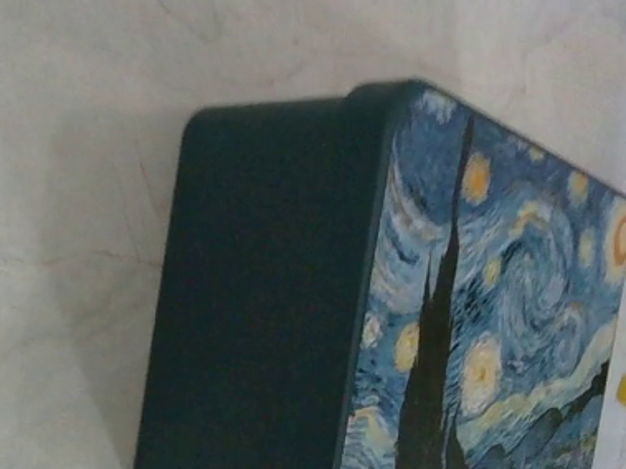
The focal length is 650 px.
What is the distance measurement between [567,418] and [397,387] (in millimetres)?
116

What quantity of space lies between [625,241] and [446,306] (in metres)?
0.134

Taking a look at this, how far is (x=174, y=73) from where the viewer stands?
7.31 inches

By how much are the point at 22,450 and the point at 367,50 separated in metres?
0.180

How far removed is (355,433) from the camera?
0.139m

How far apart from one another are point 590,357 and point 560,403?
0.029 metres

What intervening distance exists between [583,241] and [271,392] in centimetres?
13.2

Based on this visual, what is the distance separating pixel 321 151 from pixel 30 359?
3.52 inches

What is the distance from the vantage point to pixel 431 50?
280mm

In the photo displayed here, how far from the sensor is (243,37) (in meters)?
0.204

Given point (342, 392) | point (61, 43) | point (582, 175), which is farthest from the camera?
point (582, 175)

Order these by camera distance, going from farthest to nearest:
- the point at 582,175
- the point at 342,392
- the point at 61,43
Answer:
1. the point at 582,175
2. the point at 61,43
3. the point at 342,392

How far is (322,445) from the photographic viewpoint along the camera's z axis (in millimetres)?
137

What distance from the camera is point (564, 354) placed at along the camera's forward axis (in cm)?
22.3

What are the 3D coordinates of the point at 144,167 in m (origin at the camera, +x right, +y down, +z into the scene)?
(-0.047, -0.018, 0.181)

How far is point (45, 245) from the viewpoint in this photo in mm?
161

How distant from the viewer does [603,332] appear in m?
0.251

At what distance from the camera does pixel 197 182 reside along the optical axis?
180mm

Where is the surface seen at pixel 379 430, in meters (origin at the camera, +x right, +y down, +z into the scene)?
(0.015, 0.044, 0.145)

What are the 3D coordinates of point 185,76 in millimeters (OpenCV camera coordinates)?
(-37, -45, 189)

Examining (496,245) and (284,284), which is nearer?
(284,284)

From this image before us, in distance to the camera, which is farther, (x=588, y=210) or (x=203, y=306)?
(x=588, y=210)
